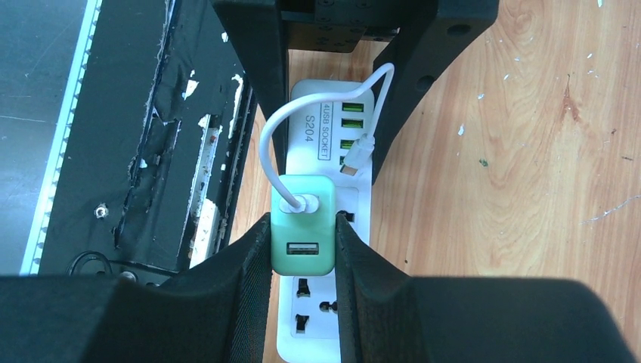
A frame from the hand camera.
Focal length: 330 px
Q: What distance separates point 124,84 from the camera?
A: About 9 in.
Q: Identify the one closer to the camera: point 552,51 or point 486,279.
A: Looks like point 486,279.
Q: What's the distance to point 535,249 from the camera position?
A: 8 in from the camera.
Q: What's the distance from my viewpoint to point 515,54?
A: Point 515,54 sits about 8 in away.
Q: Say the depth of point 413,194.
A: Roughly 8 in.
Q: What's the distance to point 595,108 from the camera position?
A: Maybe 8 in.
